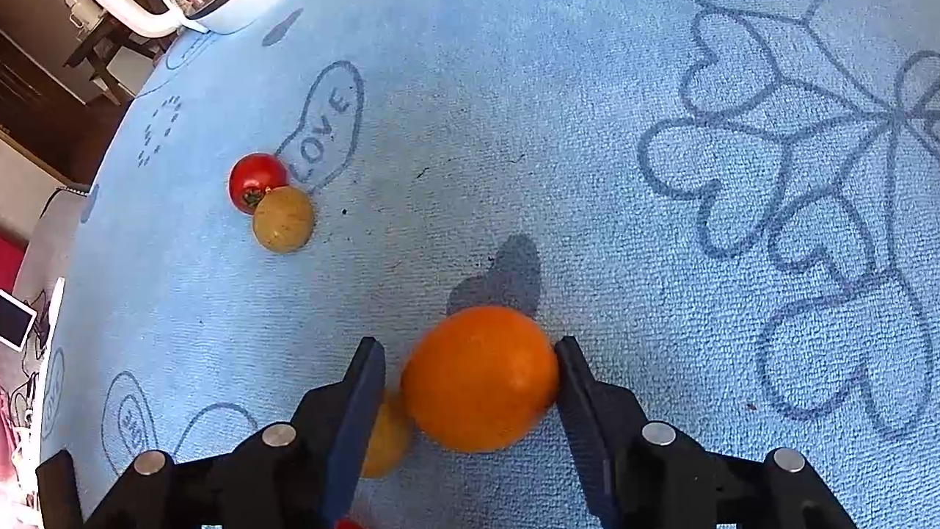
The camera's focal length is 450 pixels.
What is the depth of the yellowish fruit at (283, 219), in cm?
18.1
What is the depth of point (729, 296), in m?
0.11
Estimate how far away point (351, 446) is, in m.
0.08
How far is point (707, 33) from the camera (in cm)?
14.5
